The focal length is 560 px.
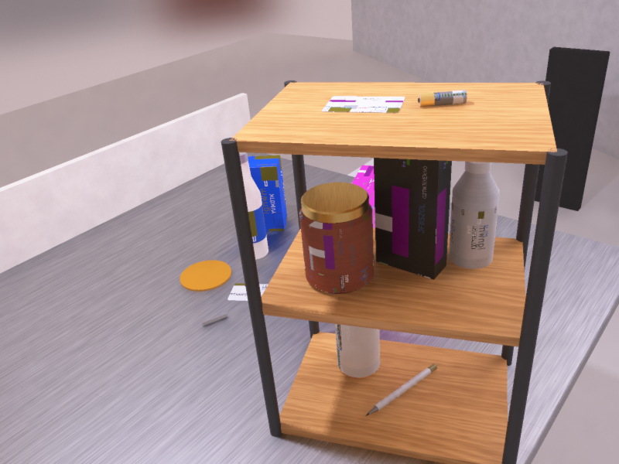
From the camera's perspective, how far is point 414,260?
704 millimetres

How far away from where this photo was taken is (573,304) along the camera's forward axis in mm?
985

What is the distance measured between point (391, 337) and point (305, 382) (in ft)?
0.58

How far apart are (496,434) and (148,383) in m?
0.53

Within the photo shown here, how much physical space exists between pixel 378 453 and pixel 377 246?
11.01 inches

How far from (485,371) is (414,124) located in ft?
1.48

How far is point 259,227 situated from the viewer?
3.808 ft

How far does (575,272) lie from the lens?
1063 millimetres

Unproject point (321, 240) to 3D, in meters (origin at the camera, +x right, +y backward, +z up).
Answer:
(0.014, -0.651, -0.009)

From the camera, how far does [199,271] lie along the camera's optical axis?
1.16 meters

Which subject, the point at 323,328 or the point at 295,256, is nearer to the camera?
the point at 295,256

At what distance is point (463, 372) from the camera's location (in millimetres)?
852

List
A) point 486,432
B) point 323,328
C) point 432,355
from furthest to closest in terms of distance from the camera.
point 323,328
point 432,355
point 486,432

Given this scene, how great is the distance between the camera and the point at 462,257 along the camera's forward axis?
0.71 metres

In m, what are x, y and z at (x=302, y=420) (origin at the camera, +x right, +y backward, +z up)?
(-0.010, -0.798, -0.267)

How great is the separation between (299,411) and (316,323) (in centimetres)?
17.0

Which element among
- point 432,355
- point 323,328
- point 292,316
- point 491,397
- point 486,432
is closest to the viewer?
point 292,316

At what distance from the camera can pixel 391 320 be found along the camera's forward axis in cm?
64.1

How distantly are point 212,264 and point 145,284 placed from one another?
0.460ft

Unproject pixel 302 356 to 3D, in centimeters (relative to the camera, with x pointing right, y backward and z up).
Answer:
(-1.2, -92.6, -20.5)

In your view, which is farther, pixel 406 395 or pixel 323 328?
pixel 323 328

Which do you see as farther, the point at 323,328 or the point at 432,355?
the point at 323,328

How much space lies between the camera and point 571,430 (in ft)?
5.37
